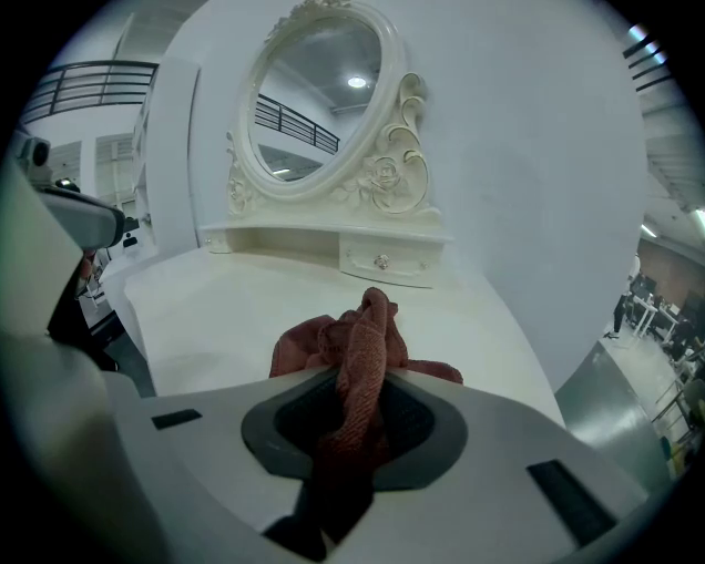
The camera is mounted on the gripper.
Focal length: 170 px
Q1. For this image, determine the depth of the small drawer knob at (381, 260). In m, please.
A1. 0.250 meters

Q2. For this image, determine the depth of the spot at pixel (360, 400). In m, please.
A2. 0.069 meters

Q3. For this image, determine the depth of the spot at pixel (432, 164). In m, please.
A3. 0.289 meters

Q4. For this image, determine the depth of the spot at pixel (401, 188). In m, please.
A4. 0.303 meters

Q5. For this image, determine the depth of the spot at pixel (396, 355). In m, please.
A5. 0.101 meters

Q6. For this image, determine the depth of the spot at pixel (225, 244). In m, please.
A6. 0.437 meters

